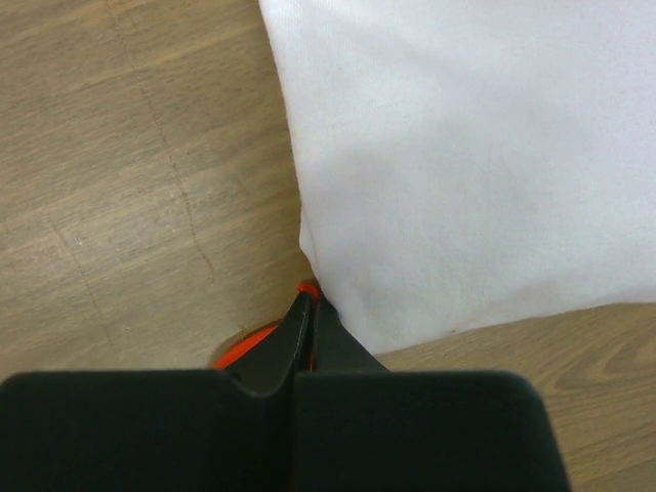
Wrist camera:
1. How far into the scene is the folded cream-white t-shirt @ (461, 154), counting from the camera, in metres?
Roughly 0.139 m.
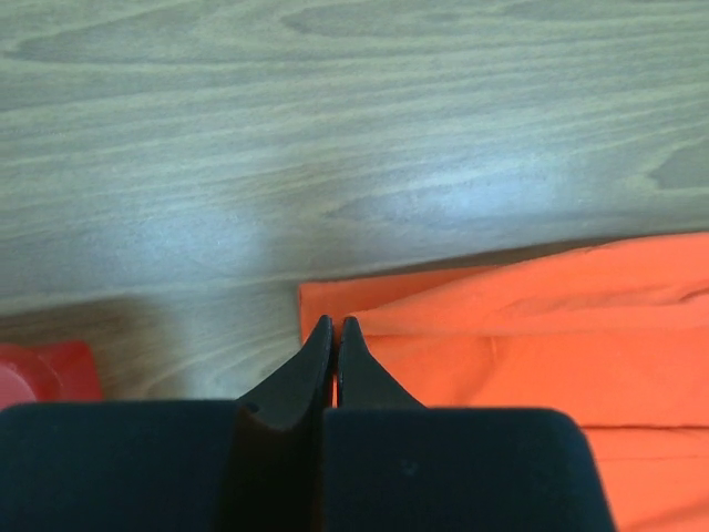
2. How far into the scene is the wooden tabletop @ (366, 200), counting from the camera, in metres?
Roughly 0.224 m.
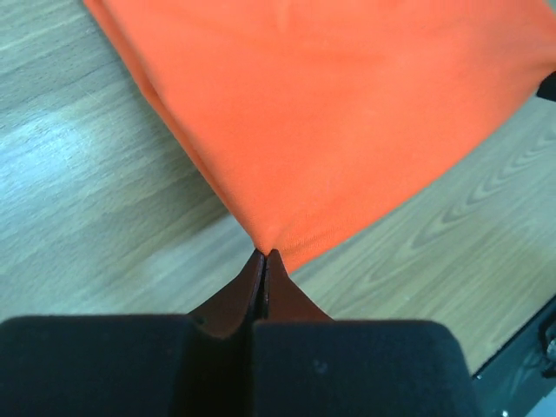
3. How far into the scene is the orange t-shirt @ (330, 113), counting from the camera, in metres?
Roughly 0.176 m.
